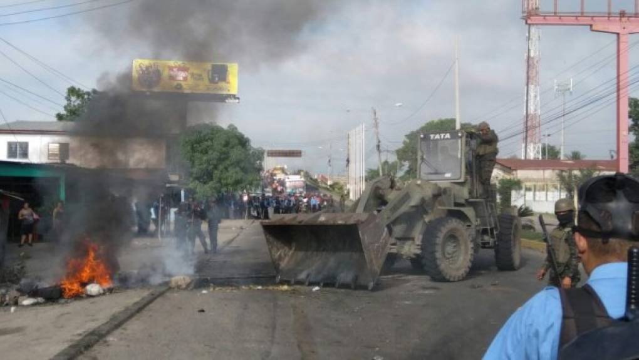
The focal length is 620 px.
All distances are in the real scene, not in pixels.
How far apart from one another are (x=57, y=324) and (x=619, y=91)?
2738cm

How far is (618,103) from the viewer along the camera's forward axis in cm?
2909

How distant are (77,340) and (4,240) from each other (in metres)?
6.83

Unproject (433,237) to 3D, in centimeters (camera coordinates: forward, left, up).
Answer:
(1150, -210, -107)

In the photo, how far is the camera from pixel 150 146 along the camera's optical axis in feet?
44.6

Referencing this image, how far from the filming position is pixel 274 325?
800 cm

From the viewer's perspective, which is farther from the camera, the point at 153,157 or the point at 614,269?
the point at 153,157

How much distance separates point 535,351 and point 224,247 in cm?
1935

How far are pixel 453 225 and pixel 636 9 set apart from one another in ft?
80.2

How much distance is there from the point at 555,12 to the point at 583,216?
32.5 metres

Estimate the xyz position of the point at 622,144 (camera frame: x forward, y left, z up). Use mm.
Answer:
(28781, -14018, 1624)

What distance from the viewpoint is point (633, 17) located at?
1171 inches

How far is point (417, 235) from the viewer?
12.1 meters

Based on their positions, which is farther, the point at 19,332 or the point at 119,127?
the point at 119,127

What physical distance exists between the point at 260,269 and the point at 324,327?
6299mm

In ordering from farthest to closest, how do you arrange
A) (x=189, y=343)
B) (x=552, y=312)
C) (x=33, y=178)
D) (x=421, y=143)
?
(x=33, y=178) → (x=421, y=143) → (x=189, y=343) → (x=552, y=312)

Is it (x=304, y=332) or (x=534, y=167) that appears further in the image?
(x=534, y=167)

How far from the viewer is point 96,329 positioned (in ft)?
24.4

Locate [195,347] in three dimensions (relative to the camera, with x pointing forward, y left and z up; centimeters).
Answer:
(675, 134, -182)

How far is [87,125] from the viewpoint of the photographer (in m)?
13.3

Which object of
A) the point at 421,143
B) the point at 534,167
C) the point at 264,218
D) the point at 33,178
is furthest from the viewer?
the point at 534,167

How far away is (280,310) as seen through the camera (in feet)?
29.8

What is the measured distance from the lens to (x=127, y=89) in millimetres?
12820
